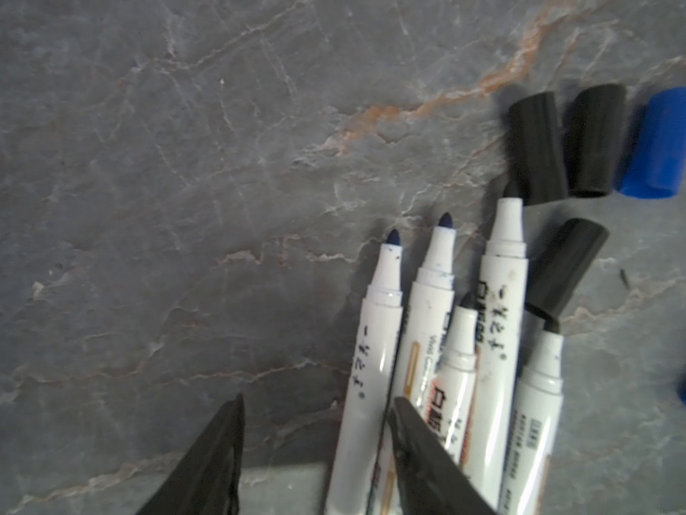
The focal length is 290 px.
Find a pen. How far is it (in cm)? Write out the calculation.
Position in the image: (380, 317)
Edges: (351, 370), (390, 377)
Apparent span = sqrt((390 - 351)**2 + (377 - 370)**2) = 40 px
Actual span ~ 1.4 cm
Distance = focal length * actual span / apparent span = 290 * 1.4 / 40 = 10.2 cm
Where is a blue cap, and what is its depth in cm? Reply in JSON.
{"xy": [652, 179], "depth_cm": 10.1}
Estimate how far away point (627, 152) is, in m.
0.111
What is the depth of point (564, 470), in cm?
11.7
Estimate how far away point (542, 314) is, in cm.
10.6
